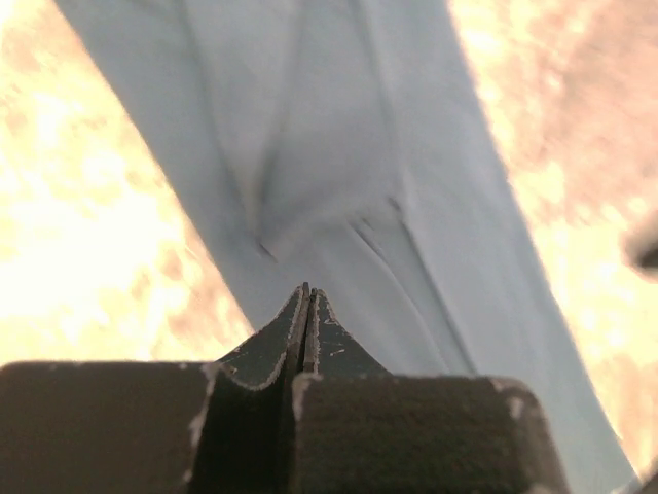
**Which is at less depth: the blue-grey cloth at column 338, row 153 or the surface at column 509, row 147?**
the blue-grey cloth at column 338, row 153

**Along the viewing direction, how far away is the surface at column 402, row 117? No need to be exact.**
approx. 0.31 metres

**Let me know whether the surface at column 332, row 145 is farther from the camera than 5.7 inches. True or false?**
true

